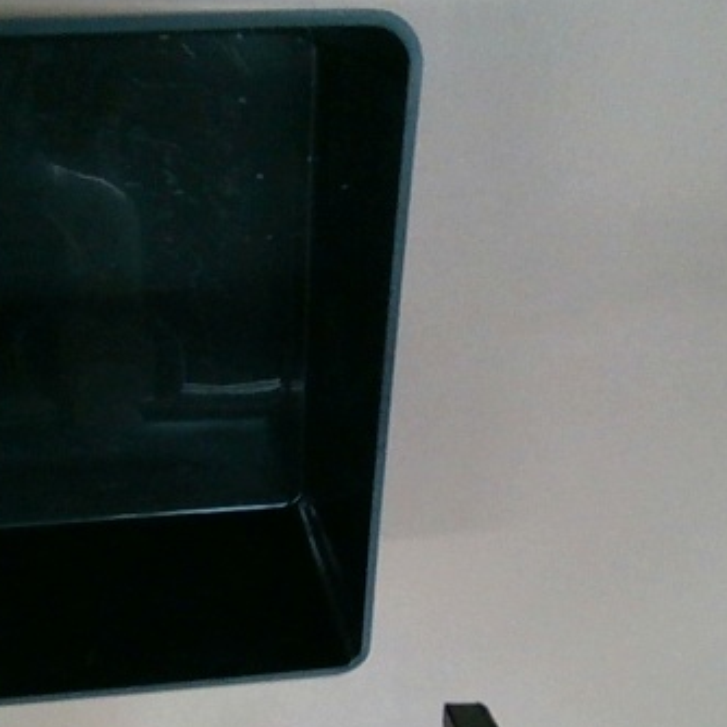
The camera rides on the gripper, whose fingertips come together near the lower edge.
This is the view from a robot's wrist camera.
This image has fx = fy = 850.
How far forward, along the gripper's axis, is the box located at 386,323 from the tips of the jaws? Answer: 108 millimetres
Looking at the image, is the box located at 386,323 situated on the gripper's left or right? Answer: Right
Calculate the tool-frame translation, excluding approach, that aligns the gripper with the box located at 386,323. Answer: Right by 54 millimetres, then up by 76 millimetres
